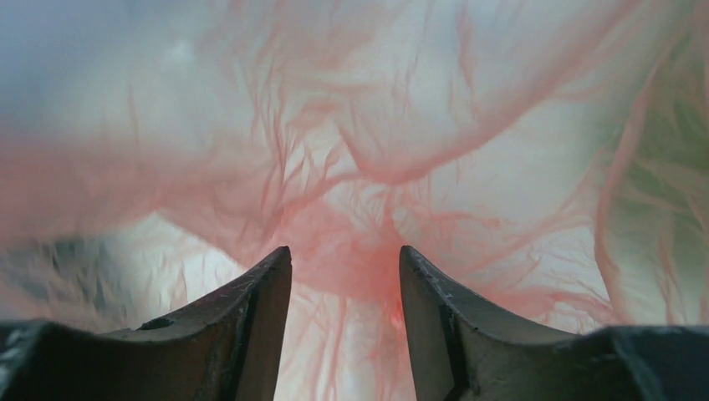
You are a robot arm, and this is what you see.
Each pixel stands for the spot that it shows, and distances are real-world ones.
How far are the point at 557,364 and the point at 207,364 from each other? about 5.2 centimetres
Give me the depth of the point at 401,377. about 28.5 centimetres
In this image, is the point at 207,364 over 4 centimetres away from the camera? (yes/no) yes
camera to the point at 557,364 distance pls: about 4.2 centimetres
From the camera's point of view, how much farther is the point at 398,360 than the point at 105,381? about 24.5 centimetres
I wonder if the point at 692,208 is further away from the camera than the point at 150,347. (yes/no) yes
